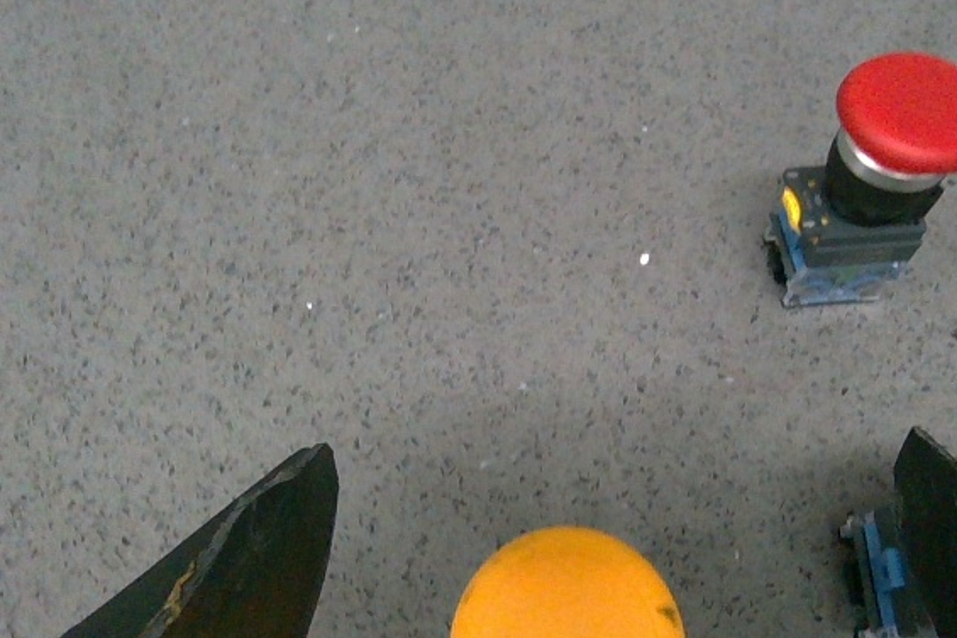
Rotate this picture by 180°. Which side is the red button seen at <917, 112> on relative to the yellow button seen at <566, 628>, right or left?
Left.
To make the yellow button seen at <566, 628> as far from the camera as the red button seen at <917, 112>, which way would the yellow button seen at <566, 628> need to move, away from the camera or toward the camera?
Away from the camera.
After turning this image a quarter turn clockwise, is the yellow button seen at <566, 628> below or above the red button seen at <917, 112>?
Above.
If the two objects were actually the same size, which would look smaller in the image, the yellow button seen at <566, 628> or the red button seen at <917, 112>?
The red button.
